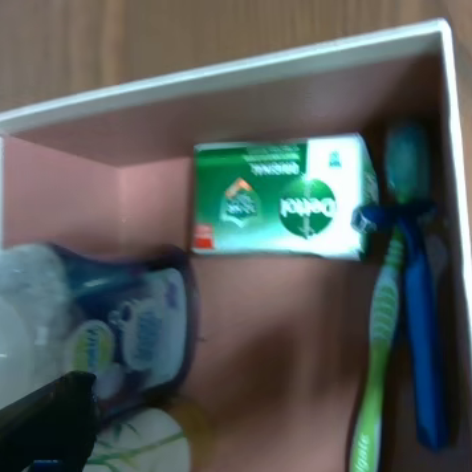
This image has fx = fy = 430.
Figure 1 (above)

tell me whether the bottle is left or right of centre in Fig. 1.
left

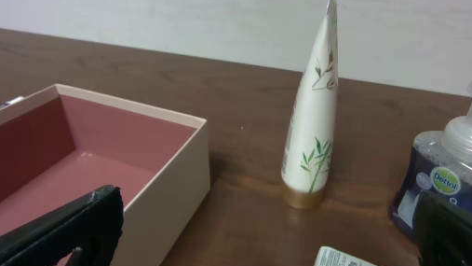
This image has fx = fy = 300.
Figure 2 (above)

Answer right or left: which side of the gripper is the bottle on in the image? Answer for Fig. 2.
right

